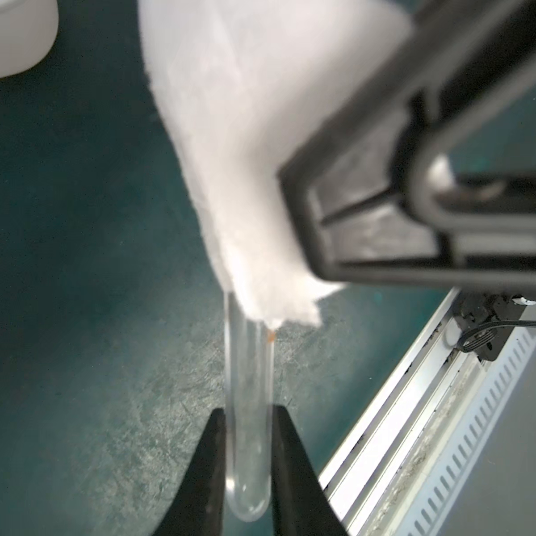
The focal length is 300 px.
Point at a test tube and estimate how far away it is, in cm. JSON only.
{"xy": [248, 386], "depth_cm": 9.2}
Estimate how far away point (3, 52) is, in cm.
15.5
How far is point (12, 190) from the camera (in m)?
0.17
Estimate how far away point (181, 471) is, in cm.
19.7
